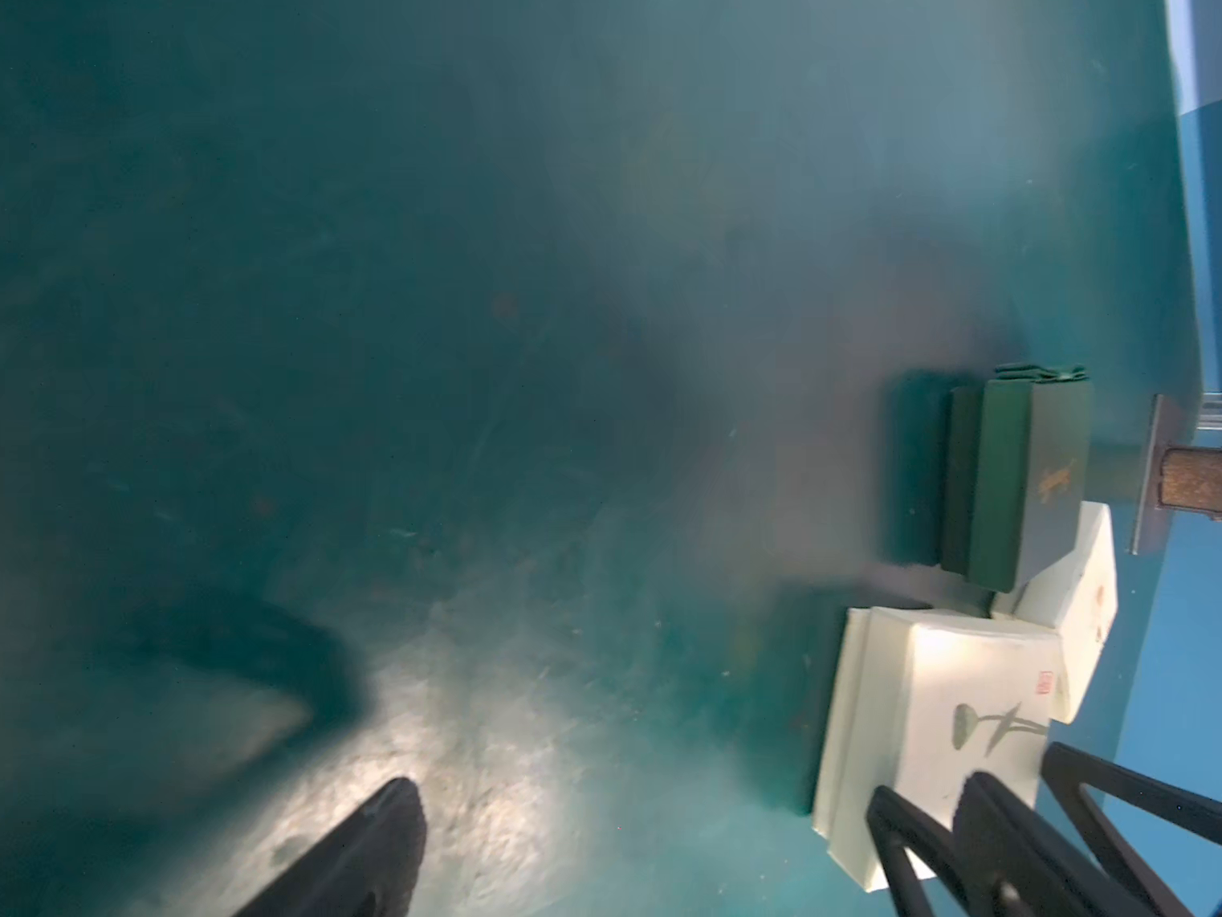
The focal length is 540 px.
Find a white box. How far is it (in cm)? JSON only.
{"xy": [942, 691], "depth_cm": 18.8}
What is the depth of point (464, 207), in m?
0.105
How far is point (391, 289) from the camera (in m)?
0.099
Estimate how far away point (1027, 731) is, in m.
0.209
